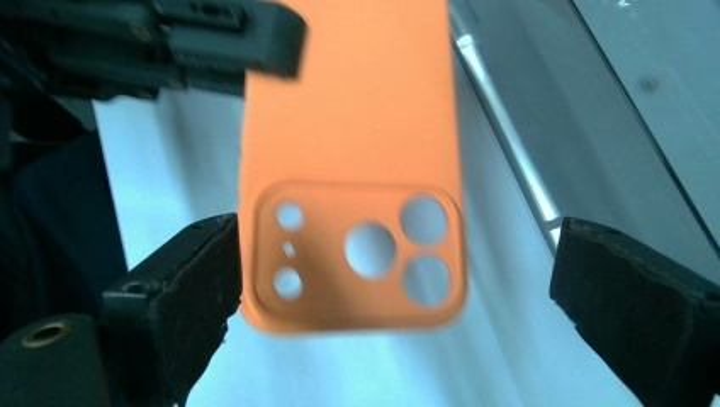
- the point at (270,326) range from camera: 4.2 inches
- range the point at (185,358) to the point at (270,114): 3.1 inches
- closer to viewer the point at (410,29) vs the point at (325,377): The point at (410,29)
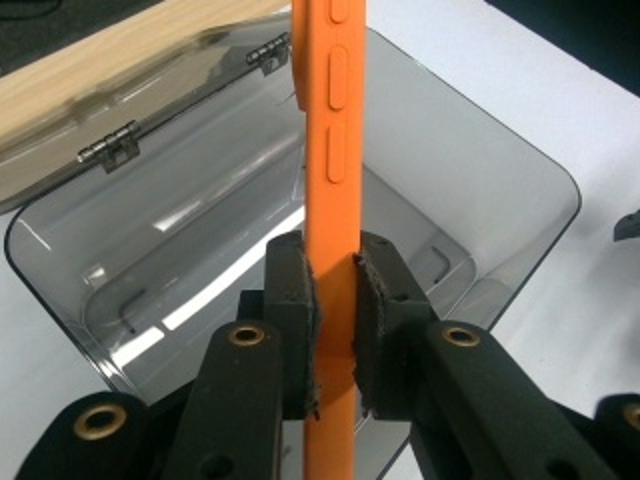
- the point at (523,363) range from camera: 11.4 inches
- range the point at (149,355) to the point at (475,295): 8.3 inches
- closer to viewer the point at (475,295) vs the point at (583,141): The point at (475,295)
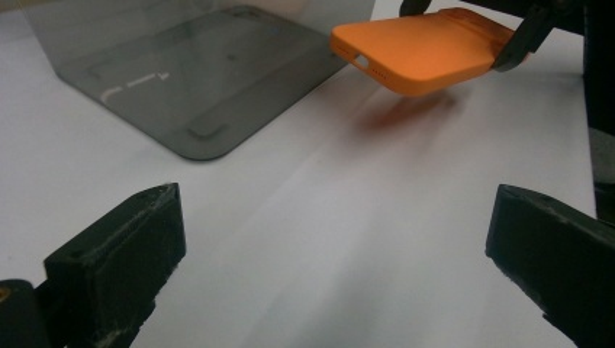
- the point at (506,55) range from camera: 7.7 inches
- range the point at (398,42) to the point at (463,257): 5.2 inches
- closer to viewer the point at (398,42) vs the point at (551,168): The point at (398,42)
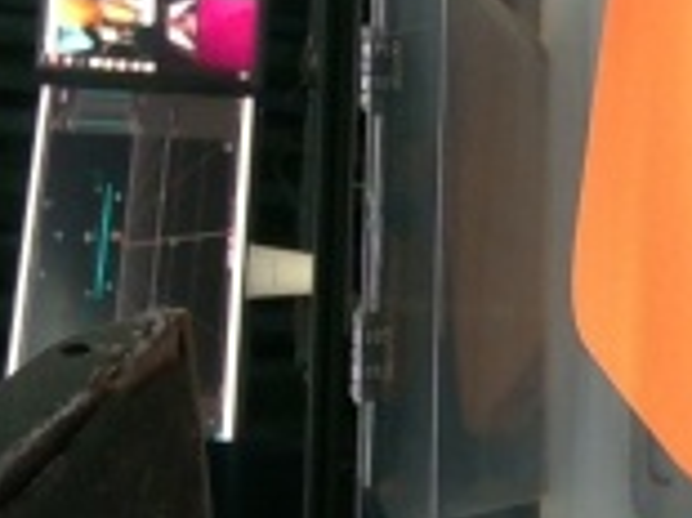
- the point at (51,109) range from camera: 67.4 inches
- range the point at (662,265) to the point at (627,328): 0.6 inches
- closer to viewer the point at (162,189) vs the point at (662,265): The point at (662,265)
